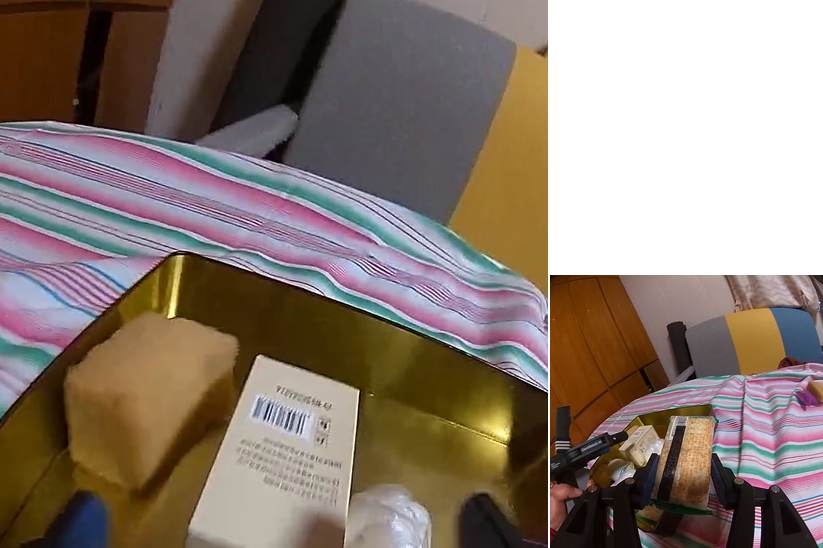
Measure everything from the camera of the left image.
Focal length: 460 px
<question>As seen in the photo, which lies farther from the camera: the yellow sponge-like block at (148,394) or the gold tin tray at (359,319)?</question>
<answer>the gold tin tray</answer>
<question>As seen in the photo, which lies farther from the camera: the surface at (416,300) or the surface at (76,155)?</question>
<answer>the surface at (76,155)</answer>
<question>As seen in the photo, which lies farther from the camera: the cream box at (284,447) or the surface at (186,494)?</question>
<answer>the surface at (186,494)</answer>
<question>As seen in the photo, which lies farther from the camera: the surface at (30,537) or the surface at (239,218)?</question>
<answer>the surface at (239,218)</answer>
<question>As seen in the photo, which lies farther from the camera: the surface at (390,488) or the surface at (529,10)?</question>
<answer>the surface at (529,10)</answer>
